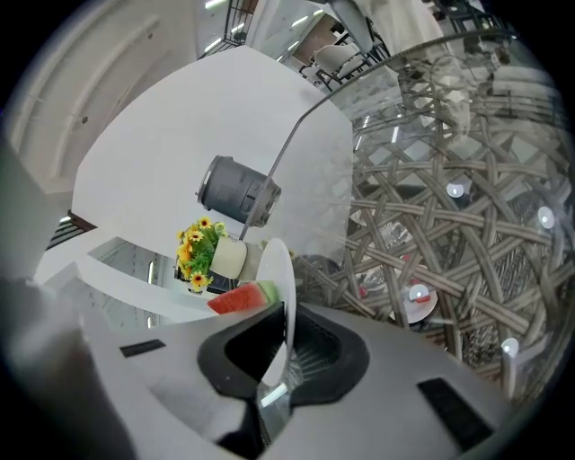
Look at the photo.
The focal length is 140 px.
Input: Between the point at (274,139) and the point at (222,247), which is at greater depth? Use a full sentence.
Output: Seen from the camera, of the point at (274,139) and the point at (222,247) the further one is the point at (274,139).
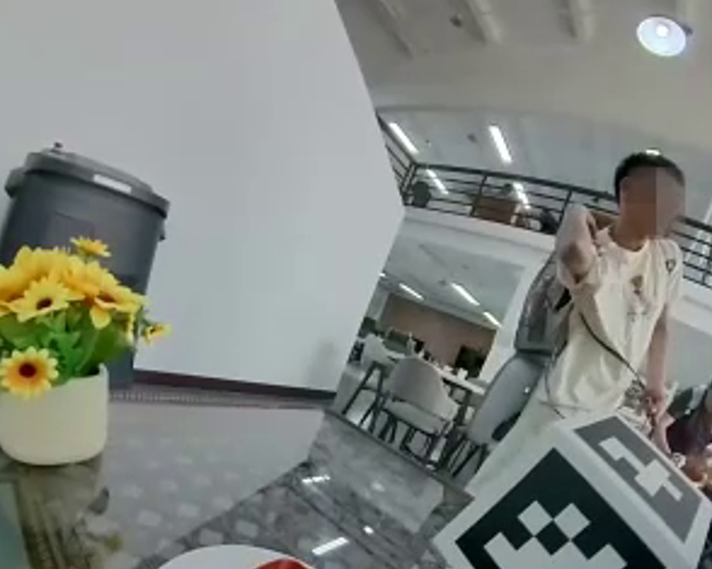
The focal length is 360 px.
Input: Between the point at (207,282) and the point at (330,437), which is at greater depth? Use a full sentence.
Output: Seen from the camera, of the point at (207,282) and the point at (330,437) the further one is the point at (207,282).
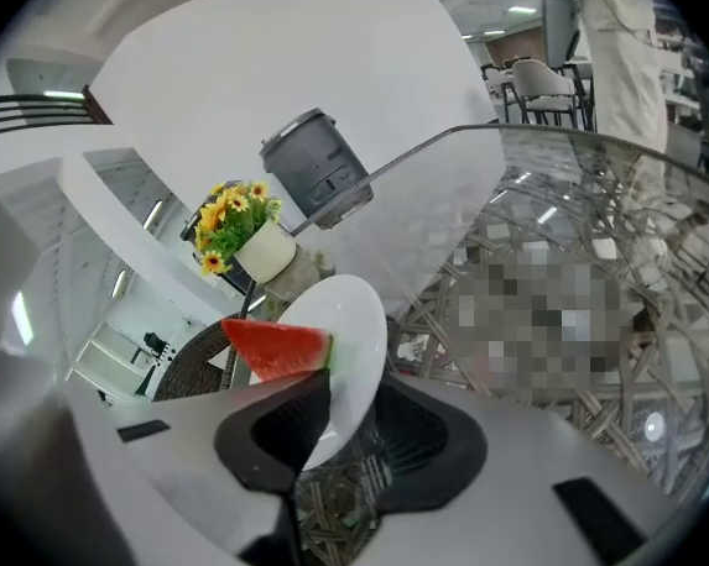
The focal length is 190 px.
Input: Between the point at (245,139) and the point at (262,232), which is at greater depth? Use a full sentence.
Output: Seen from the camera, of the point at (245,139) and the point at (262,232) the further one is the point at (245,139).
